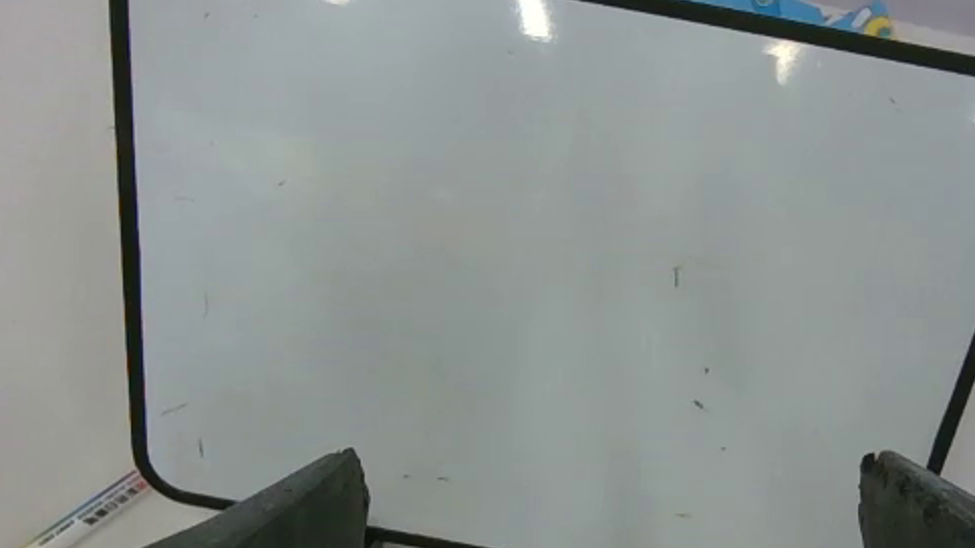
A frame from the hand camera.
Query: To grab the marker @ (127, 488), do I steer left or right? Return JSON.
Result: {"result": "left"}
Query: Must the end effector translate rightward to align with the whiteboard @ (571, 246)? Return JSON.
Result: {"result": false}
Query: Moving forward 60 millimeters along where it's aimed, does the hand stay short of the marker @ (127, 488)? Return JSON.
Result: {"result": true}
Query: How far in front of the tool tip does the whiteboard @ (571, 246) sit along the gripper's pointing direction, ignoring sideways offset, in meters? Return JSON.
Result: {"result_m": 0.134}
